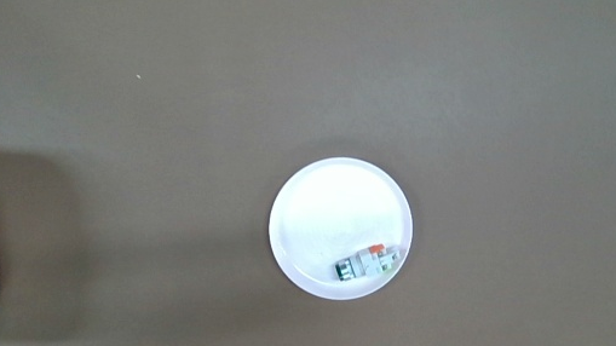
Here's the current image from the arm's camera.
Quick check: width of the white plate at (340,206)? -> Approx. 18.6cm
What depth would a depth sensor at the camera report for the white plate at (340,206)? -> Approx. 61.2cm
